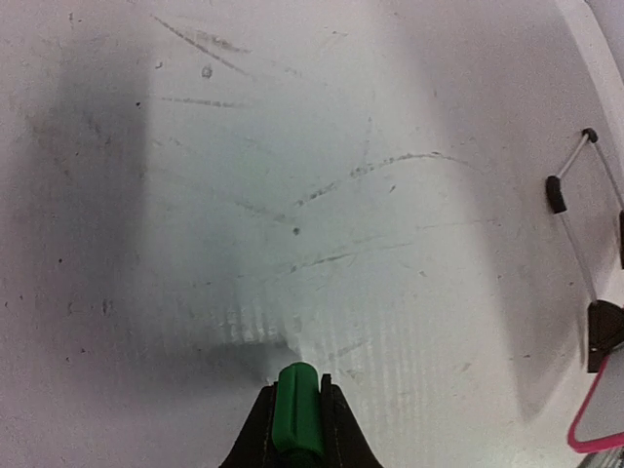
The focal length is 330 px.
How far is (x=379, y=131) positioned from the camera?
0.432ft

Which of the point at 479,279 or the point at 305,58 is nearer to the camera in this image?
the point at 305,58

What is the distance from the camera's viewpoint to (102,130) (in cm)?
9.2

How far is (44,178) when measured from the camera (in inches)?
3.28

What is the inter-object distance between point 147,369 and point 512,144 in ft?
0.71

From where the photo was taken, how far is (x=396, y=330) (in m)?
0.12

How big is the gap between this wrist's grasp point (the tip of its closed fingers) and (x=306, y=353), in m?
0.02

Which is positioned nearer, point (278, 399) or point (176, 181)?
point (278, 399)

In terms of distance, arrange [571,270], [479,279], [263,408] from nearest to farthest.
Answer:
[263,408] < [479,279] < [571,270]

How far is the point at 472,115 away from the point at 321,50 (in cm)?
9.2

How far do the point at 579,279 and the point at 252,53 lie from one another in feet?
0.89

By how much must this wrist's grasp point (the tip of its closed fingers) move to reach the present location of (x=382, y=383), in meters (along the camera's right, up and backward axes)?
(0.031, -0.010, -0.026)

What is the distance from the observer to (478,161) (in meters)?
0.15

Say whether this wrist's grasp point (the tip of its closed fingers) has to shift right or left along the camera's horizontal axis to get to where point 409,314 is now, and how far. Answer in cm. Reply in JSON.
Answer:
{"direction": "right", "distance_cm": 4.3}

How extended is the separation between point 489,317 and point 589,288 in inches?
6.18

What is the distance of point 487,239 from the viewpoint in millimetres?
151

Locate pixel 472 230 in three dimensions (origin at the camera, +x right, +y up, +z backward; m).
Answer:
(0.082, -0.001, -0.147)

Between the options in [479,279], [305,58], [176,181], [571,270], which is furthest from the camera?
[571,270]

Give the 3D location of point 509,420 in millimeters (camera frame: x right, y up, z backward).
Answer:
(124, -116, -150)

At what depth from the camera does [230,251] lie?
0.341 feet

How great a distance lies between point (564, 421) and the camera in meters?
0.18

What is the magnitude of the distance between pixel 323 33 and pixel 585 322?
28.5cm

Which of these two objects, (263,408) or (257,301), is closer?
(263,408)

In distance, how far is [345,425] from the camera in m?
0.07

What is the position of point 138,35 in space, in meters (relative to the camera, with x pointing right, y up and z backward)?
(-0.061, 0.071, -0.099)

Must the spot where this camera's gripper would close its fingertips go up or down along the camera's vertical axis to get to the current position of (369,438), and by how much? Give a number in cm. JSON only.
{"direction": "down", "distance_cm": 3.3}

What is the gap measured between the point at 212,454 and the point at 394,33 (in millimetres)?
200
